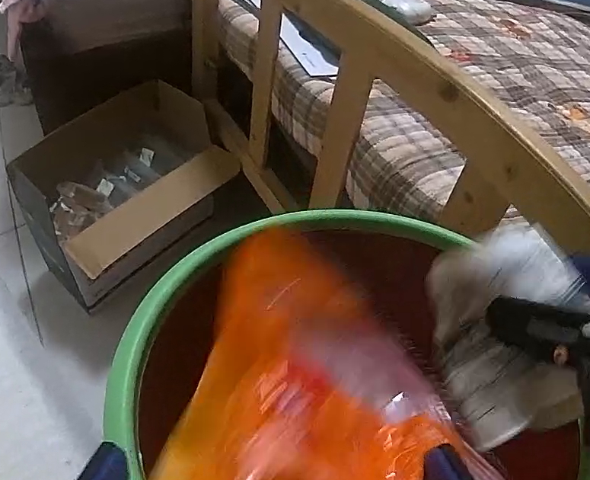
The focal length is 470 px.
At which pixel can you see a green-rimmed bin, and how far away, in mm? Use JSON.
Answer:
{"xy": [154, 312], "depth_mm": 205}

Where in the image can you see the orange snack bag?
[292, 466]

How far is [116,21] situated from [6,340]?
601 mm

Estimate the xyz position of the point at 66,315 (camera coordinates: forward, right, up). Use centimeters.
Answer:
(72.5, -39.0, -11.7)

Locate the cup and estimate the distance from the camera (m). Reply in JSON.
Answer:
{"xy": [489, 367], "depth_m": 0.158}

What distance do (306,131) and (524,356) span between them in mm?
406

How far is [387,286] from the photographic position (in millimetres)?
301

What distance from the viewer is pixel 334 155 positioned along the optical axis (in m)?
0.48

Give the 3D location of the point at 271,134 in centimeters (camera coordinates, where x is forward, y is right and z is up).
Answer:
(62.3, -3.1, 14.4)

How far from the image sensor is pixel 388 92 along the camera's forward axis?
494 mm

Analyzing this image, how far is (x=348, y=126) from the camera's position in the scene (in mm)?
450

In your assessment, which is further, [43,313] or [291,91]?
[43,313]

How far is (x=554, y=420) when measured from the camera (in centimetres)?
14.5

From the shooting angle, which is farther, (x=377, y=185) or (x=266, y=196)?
(x=266, y=196)

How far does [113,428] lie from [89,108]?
0.68 m

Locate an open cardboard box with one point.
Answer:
(124,199)

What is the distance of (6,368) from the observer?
0.21m

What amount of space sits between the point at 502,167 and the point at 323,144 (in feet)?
0.78

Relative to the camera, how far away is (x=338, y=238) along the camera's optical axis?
0.28 meters

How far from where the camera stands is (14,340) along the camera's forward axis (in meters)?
0.23
